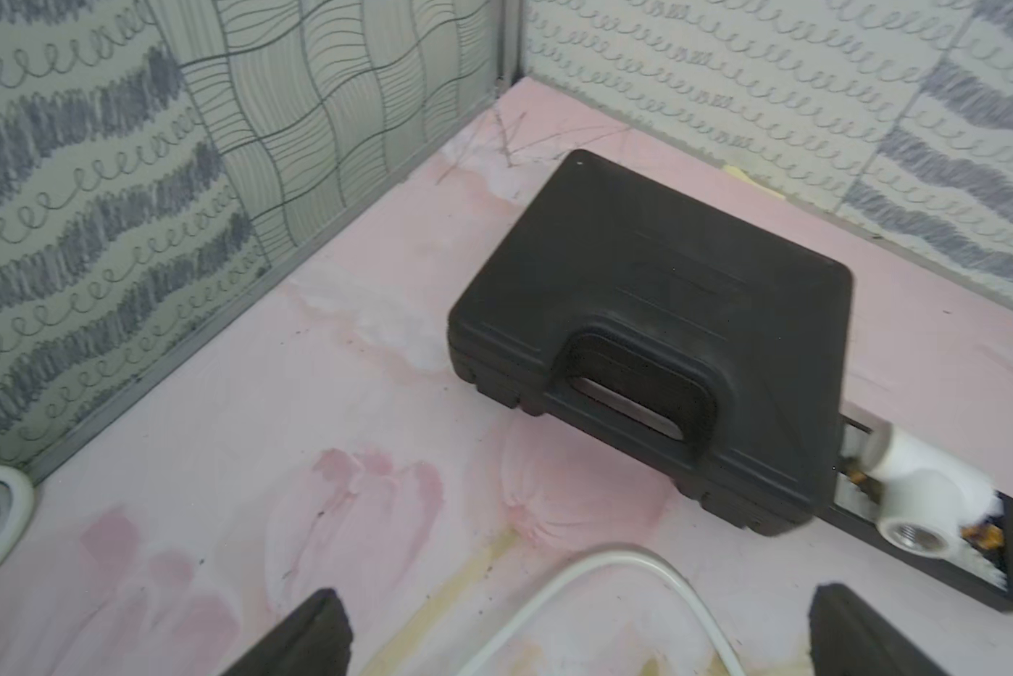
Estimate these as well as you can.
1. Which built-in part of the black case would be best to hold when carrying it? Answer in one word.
Handle
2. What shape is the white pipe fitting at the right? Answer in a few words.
T-shaped, with round openings
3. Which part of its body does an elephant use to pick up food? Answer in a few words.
Its trunk
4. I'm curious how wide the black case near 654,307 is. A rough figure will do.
0.23 m
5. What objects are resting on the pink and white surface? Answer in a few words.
Black case, white pipe fitting, dark tray, pale tube or cable
